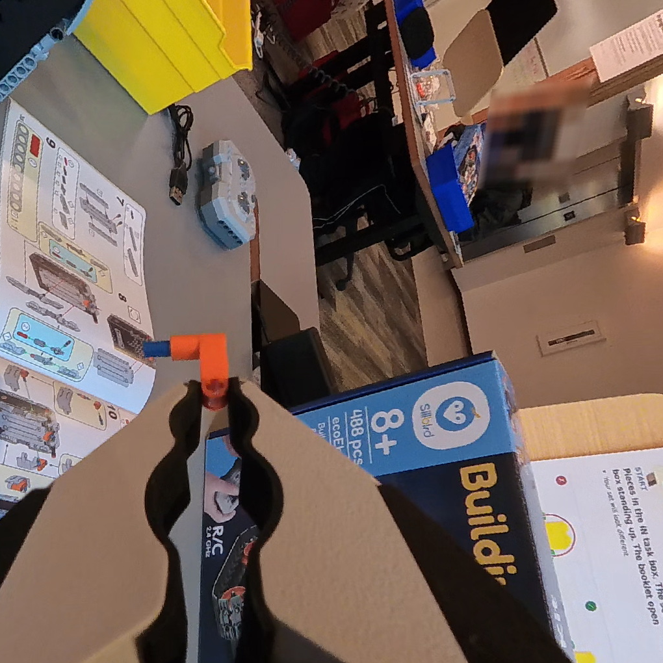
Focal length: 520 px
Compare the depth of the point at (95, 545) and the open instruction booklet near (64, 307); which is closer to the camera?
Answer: The point at (95, 545), it seems.
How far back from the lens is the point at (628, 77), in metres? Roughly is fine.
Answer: 3.46m or so.
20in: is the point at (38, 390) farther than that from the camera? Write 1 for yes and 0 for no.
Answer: 0
